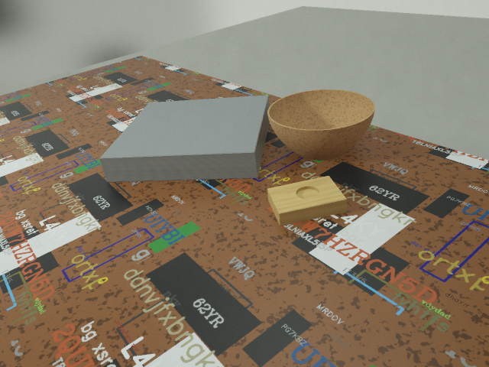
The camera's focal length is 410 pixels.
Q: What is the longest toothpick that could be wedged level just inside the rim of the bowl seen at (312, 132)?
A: 114 mm.
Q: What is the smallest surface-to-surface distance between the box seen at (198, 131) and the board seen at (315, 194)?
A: 44 mm.
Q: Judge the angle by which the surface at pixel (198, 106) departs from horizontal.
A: 0°.
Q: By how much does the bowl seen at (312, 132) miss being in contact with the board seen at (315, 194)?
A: 37 mm.
